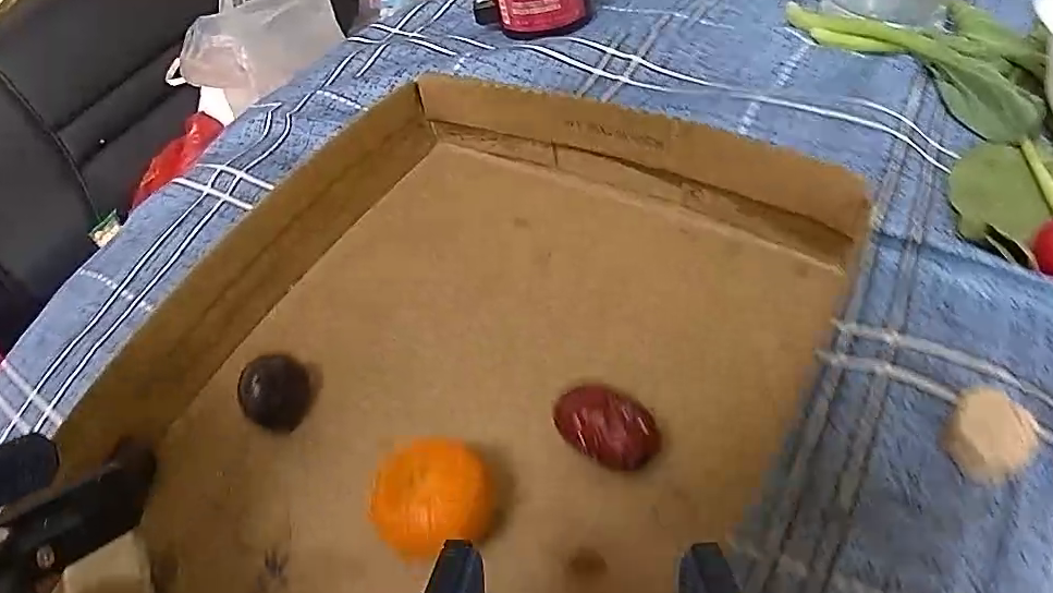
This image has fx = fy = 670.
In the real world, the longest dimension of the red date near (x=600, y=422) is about 0.031 metres.
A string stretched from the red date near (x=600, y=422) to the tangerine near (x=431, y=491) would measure 0.050 metres.
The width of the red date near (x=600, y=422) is 0.020 metres.
